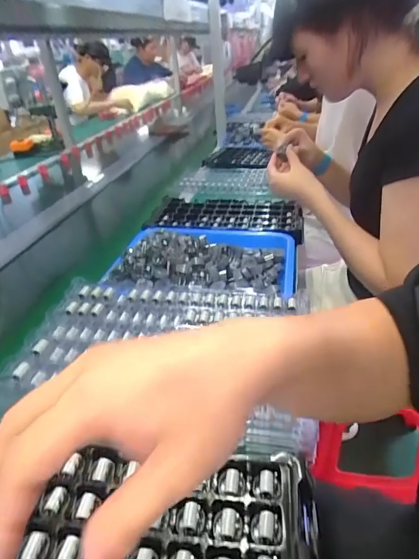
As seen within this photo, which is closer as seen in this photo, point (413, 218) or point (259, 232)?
point (413, 218)

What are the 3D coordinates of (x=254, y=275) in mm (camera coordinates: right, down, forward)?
(75, -6, 654)

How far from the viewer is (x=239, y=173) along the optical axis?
1.25 m

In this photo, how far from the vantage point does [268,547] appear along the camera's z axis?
31.5 cm

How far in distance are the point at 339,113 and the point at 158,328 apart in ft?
2.51

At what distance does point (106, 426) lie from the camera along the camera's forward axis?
17.0cm

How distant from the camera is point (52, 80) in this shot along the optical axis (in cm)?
173.1

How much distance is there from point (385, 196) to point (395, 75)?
0.24 m

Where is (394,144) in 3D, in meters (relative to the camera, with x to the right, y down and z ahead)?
(0.317, -0.231, 0.662)

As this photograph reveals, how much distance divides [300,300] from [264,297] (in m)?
0.05

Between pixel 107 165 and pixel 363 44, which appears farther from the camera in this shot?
pixel 107 165

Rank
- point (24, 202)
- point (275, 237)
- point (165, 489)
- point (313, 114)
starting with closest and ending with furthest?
1. point (165, 489)
2. point (275, 237)
3. point (24, 202)
4. point (313, 114)

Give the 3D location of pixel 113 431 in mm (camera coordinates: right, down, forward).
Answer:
(-43, 67, 171)

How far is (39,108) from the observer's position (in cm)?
176.2

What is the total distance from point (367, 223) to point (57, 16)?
127.4 centimetres

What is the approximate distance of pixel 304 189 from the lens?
0.70 m

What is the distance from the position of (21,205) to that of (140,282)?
1.05 m

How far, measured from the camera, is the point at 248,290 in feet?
1.91

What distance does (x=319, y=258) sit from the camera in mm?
1245

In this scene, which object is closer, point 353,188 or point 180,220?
point 353,188

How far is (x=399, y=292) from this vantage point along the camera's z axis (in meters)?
0.35

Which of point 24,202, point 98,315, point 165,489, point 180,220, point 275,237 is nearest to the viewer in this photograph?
point 165,489

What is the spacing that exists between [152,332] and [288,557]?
0.29m
